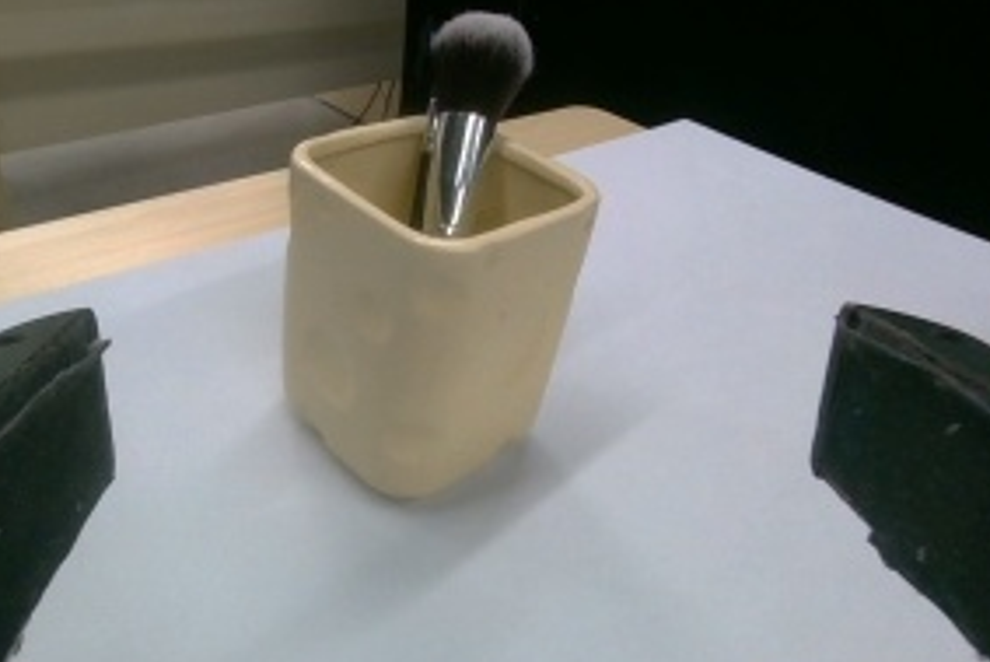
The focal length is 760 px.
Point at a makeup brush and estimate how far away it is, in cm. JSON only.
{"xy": [481, 43], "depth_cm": 25.9}
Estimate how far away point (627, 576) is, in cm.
25.3
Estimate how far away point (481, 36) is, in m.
0.260
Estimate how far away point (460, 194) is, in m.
0.267
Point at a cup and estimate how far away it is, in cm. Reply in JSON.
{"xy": [425, 316], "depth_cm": 21.8}
